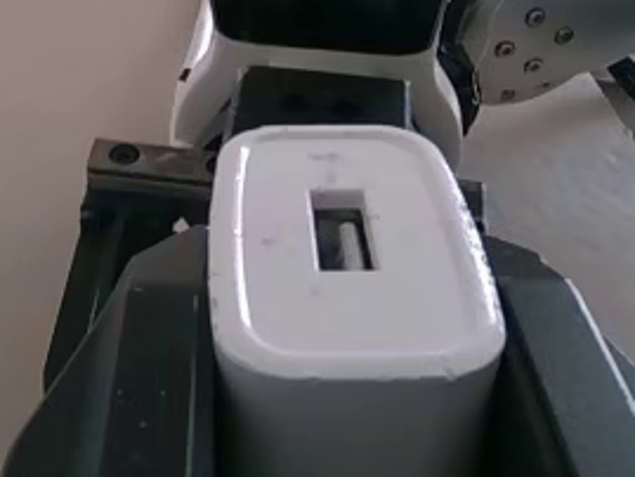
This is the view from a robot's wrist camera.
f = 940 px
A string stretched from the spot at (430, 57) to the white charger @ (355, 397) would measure 0.128 metres.
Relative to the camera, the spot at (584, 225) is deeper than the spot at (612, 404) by 0.210 metres.
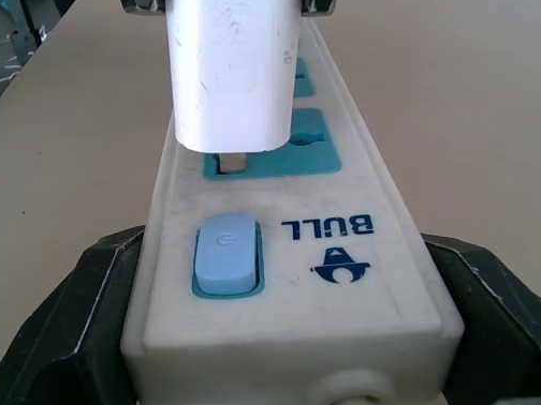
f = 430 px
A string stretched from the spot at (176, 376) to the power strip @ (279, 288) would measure 0.022 metres.
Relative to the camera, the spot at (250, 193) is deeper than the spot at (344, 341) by 0.025 metres.
